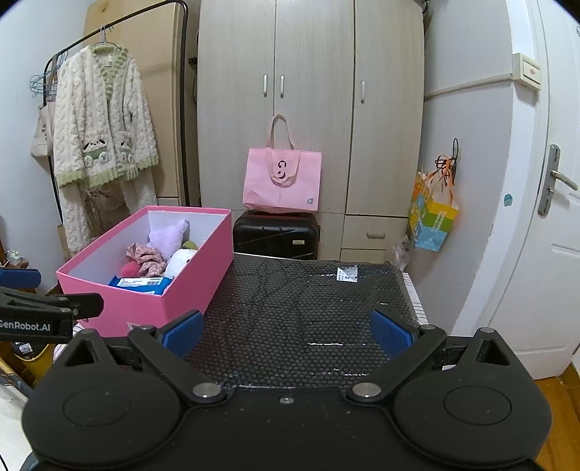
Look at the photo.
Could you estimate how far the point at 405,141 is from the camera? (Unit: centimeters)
110 centimeters from the camera.
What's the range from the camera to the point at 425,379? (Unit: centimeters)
Close to 5 centimeters.
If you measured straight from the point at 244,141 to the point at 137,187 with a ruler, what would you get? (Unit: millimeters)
Roughly 617 millimeters in a straight line.
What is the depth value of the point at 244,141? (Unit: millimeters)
Roughly 1122 millimeters from the viewpoint.
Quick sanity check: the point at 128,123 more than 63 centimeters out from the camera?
yes
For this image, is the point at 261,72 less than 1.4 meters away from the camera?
yes
